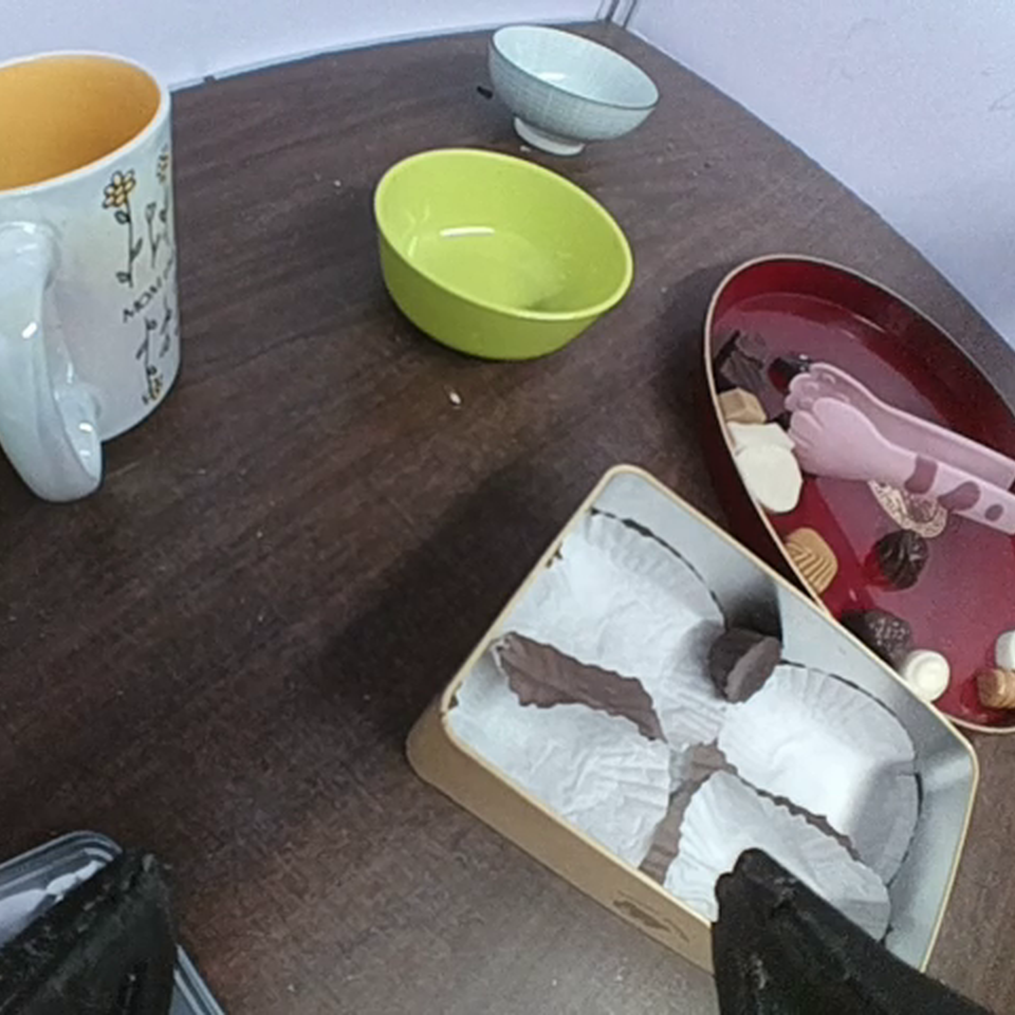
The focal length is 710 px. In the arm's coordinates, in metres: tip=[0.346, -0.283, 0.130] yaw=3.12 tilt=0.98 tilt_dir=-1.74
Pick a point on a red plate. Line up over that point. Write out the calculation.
Red plate: at (990, 582)
Spot straight below the gripper: (358, 906)
Offset right in the image: about 0.349 m
Offset up in the image: about 0.141 m
Image right, in the arm's axes = (cos(yaw), sin(yaw)) = (cos(3.12), sin(3.12)) = (-1.000, 0.022)
Image up, in the arm's axes = (-sin(yaw), cos(yaw)) = (-0.022, -1.000)
Move = offset right * image right + offset up * image up = 0.349 * (-1.000, 0.022) + 0.141 * (-0.022, -1.000) = (-0.352, -0.133) m
Target = tip + move = (0.346, -0.283) + (-0.352, -0.133) = (-0.006, -0.416) m
Distance to move = sqrt((-0.352)^2 + (-0.133)^2) = 0.376 m
Lined up before the move (within 0.02 m)? 0.376 >= 0.02, so no
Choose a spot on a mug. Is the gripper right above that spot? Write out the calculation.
Mug: at (45, 265)
Spot straight below the gripper: (358, 906)
Offset right in the image: about -0.098 m
Offset up in the image: about 0.128 m
Image right, in the arm's axes = (cos(yaw), sin(yaw)) = (cos(3.12), sin(3.12)) = (-1.000, 0.022)
Image up, in the arm's axes = (-sin(yaw), cos(yaw)) = (-0.022, -1.000)
Move = offset right * image right + offset up * image up = -0.098 * (-1.000, 0.022) + 0.128 * (-0.022, -1.000) = (0.095, -0.130) m
Target = tip + move = (0.346, -0.283) + (0.095, -0.130) = (0.441, -0.413) m
Distance to move = sqrt(0.095^2 + (-0.130)^2) = 0.161 m
Lined up (within 0.02 m)? 0.161 >= 0.02, so no
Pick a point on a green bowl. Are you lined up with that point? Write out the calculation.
Green bowl: at (500, 259)
Spot straight below the gripper: (358, 906)
Offset right in the image: about 0.048 m
Offset up in the image: about 0.276 m
Image right, in the arm's axes = (cos(yaw), sin(yaw)) = (cos(3.12), sin(3.12)) = (-1.000, 0.022)
Image up, in the arm's axes = (-sin(yaw), cos(yaw)) = (-0.022, -1.000)
Move = offset right * image right + offset up * image up = 0.048 * (-1.000, 0.022) + 0.276 * (-0.022, -1.000) = (-0.054, -0.275) m
Target = tip + move = (0.346, -0.283) + (-0.054, -0.275) = (0.292, -0.558) m
Distance to move = sqrt((-0.054)^2 + (-0.275)^2) = 0.280 m
Lined up (within 0.02 m)? 0.280 >= 0.02, so no
